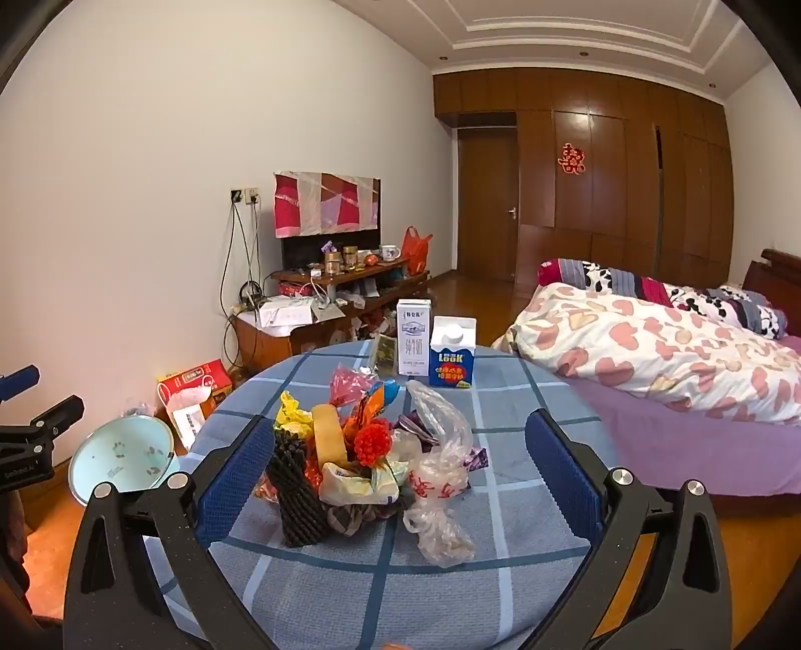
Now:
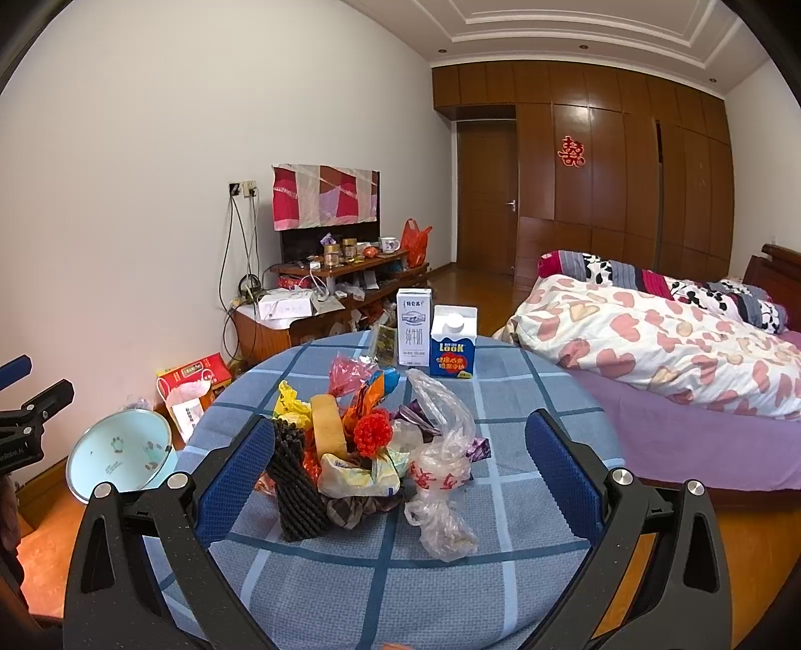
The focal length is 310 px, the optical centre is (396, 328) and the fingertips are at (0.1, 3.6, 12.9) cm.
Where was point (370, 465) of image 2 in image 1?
[370, 474]
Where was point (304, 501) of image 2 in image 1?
[305, 509]
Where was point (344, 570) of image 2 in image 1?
[343, 575]
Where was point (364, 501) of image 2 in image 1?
[363, 508]
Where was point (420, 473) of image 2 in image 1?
[419, 482]
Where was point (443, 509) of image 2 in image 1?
[441, 517]
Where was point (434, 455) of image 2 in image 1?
[432, 464]
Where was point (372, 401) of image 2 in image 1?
[372, 412]
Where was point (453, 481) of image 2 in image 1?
[451, 489]
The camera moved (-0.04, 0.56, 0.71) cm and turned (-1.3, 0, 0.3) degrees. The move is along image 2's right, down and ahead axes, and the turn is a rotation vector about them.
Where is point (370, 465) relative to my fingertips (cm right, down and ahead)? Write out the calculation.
In image 1: (370, 474)
Lens distortion: small
With the camera's turn undone = (370, 474) rotated by (1.3, 0, -0.3) degrees = (371, 466)
Parallax in x = 371 − 370 = 1 px, too small to triangulate
Depth ≈ 26.6 cm
Right of the camera ≈ -2.4 cm
Down from the camera ≈ 12.7 cm
From the fingertips = (right, down, depth) − fingertips = (-2.4, 12.7, 26.6) − (0.1, 3.6, 12.9) = (-2.5, 9.1, 13.7) cm
Between the fingers? no
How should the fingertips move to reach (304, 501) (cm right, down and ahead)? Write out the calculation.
In image 1: (305, 509)
Lens distortion: too large to triangulate
Depth ≈ 21.8 cm
Right of the camera ≈ -7.6 cm
Down from the camera ≈ 14.3 cm
From the fingertips = (right, down, depth) − fingertips = (-7.6, 14.3, 21.8) − (0.1, 3.6, 12.9) = (-7.7, 10.7, 8.9) cm
Between the fingers? no
